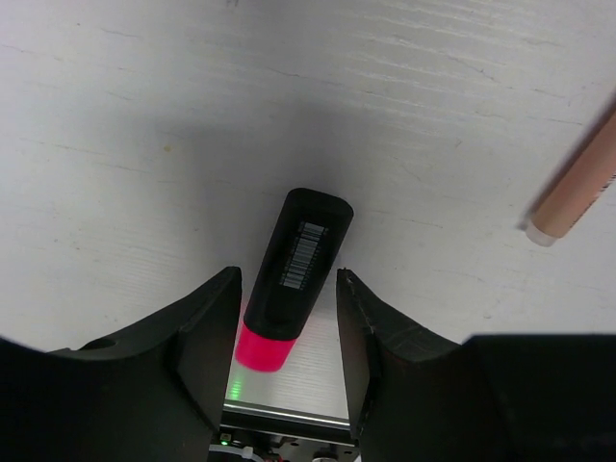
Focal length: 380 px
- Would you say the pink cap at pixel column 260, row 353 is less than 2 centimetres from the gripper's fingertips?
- No
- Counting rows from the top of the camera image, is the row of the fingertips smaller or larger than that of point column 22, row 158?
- Larger
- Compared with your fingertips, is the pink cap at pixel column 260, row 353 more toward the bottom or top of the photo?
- Bottom
